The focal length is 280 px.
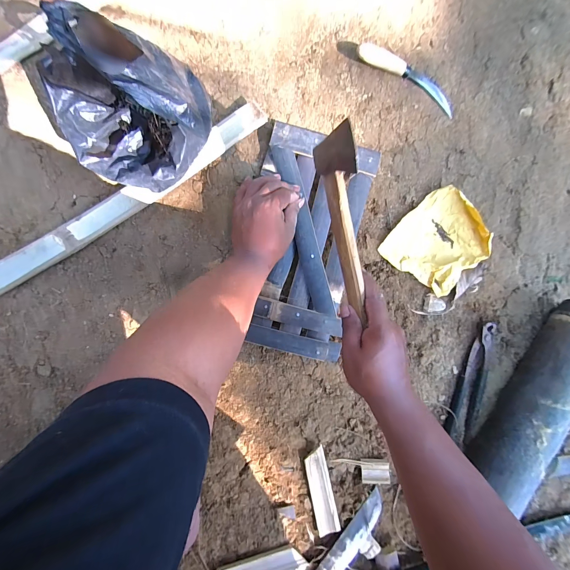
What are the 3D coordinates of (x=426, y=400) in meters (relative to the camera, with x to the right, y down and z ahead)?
(0.250, 0.204, 0.496)

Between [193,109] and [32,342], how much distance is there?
402 mm

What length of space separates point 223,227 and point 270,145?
0.15 metres

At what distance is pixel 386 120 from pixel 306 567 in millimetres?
757

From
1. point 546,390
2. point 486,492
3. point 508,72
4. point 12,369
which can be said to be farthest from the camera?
point 508,72

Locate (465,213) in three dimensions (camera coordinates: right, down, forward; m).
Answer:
(0.324, -0.128, 0.504)

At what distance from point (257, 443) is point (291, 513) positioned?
126 millimetres

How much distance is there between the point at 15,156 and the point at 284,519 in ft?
2.29

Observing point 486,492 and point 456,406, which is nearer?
point 486,492

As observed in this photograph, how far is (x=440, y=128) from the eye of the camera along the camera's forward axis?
1.661 ft

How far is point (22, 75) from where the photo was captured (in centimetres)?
40.8

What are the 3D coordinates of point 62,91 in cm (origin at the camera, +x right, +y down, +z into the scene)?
(-26.7, -23.1, 33.6)

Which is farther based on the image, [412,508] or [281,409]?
[281,409]

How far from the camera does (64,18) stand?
0.771ft

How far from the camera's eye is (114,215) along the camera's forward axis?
41.8 cm

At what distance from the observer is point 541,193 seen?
1.767 ft

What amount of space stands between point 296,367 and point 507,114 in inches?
24.18

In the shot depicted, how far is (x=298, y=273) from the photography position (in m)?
0.45

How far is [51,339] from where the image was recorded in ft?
1.38

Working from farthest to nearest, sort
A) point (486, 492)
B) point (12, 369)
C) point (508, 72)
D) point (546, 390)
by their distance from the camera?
point (508, 72)
point (546, 390)
point (12, 369)
point (486, 492)

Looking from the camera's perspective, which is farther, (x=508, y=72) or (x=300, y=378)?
(x=508, y=72)

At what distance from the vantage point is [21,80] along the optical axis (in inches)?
16.05

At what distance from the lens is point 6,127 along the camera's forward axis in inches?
15.98
